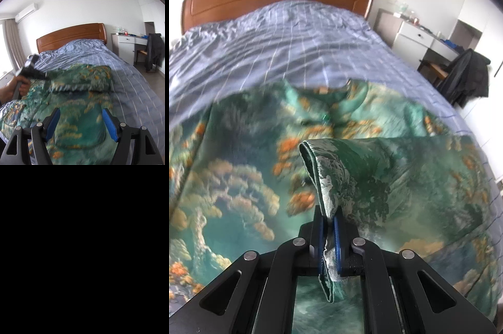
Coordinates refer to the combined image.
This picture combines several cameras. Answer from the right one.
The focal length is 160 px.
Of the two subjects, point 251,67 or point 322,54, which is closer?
point 251,67

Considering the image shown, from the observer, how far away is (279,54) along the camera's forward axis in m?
0.377

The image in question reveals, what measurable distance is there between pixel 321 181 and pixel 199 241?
145 mm

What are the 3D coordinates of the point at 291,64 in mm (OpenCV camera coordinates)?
(-111, -267, 339)

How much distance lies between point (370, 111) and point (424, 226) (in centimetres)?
17.8

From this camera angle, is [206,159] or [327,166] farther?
[206,159]

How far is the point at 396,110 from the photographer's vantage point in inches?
9.38

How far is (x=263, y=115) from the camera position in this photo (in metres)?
0.200

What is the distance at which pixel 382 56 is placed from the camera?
538mm

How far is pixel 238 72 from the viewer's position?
11.24 inches

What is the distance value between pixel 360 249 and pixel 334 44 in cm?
70.3

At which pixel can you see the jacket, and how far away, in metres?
(220,179), 0.142 metres

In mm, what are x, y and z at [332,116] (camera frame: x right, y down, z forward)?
(-5, -73, 222)

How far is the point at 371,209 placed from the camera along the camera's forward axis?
12.4 cm

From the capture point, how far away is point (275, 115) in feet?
0.671

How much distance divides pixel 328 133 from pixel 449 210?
179mm

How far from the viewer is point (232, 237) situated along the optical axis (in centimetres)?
11.6

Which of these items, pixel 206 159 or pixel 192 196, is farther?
pixel 206 159
